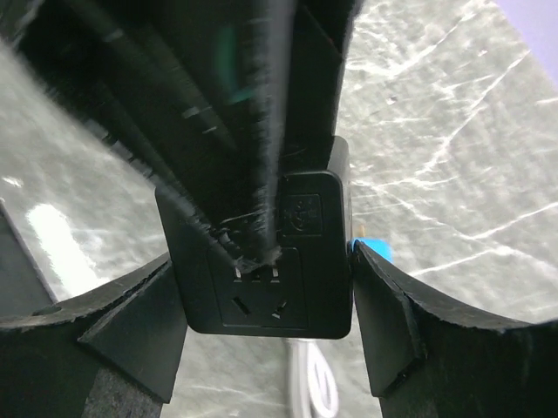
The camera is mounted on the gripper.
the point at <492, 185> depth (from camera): 17.3 in.
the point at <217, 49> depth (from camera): 2.9 in.
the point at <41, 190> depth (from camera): 11.8 in.
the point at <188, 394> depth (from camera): 11.5 in.
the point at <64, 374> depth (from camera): 2.4 in.
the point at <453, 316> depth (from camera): 2.8 in.
